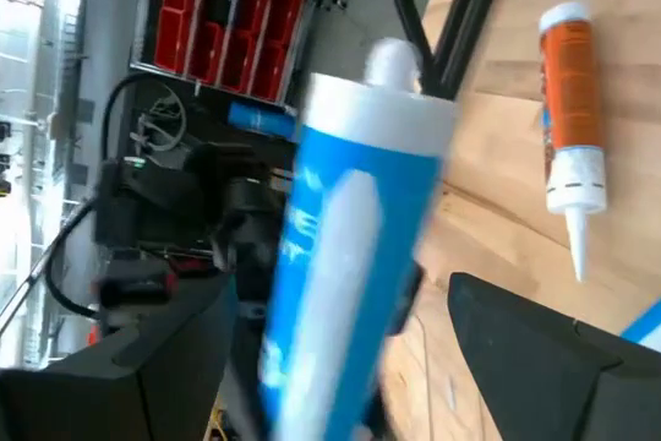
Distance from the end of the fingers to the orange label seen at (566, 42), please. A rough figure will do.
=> 43 cm
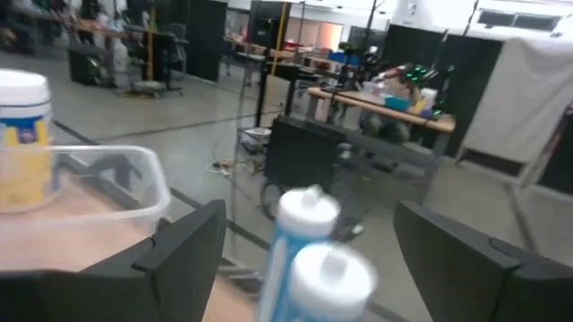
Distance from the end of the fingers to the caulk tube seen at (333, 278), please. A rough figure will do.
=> 7 cm
